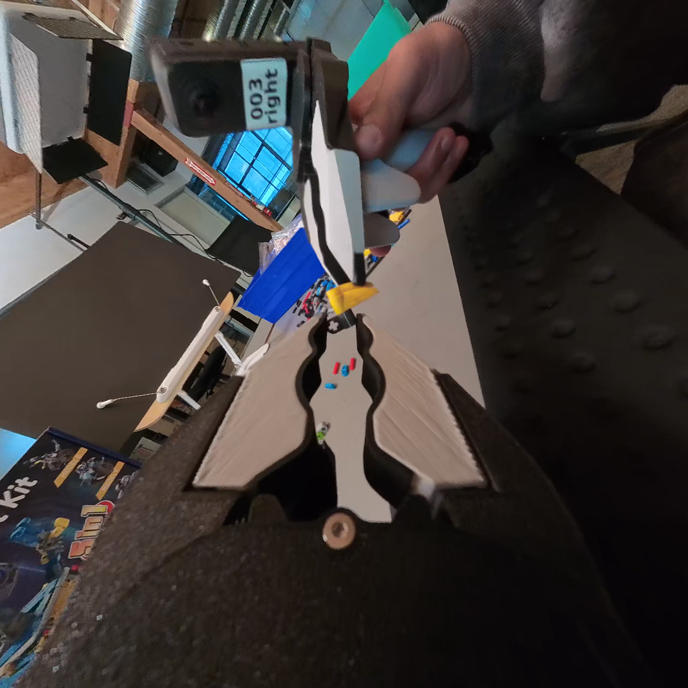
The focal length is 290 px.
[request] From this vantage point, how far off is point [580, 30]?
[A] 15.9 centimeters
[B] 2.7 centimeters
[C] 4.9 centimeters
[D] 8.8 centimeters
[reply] A
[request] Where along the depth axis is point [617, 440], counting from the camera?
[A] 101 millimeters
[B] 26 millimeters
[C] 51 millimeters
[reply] A
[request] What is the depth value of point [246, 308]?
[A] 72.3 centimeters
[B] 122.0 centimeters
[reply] A
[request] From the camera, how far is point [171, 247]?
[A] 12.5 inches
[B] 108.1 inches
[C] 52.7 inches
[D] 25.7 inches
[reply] D
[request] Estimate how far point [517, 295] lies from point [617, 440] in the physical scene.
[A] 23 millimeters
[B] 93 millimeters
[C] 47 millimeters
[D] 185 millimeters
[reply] B
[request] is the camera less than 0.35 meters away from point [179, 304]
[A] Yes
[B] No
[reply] B
